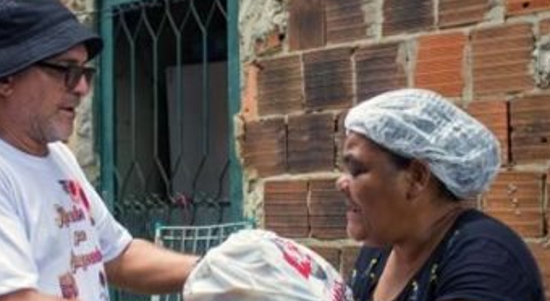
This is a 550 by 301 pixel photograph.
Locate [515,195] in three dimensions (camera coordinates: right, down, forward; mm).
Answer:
(706, 132, 2979)

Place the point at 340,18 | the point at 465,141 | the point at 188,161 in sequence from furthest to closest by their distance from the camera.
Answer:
the point at 188,161 > the point at 340,18 > the point at 465,141

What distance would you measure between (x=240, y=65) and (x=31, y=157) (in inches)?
68.2

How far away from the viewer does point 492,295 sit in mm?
1716

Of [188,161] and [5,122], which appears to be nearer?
[5,122]

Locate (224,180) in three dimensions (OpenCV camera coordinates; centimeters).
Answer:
(-20, 12, 402)

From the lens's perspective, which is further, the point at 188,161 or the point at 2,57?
the point at 188,161

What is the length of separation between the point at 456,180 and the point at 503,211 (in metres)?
1.17

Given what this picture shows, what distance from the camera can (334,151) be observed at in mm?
3478

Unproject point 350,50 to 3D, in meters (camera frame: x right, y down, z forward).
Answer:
(0.25, -0.34, 3.44)

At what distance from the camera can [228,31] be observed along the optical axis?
12.8 feet

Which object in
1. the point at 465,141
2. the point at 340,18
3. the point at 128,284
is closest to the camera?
the point at 465,141

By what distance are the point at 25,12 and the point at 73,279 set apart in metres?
0.58

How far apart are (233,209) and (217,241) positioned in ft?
0.47

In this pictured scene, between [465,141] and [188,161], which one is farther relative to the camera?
[188,161]

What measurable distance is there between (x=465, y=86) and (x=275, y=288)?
145 cm

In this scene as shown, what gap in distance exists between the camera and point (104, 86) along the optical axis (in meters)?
4.39

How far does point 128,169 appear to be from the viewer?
4.37m

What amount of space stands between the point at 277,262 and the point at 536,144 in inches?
51.3

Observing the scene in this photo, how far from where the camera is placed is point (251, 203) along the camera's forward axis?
12.3ft

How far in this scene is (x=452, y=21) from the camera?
316 centimetres

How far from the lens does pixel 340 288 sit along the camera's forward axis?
79.9 inches

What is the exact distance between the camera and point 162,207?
4206 millimetres
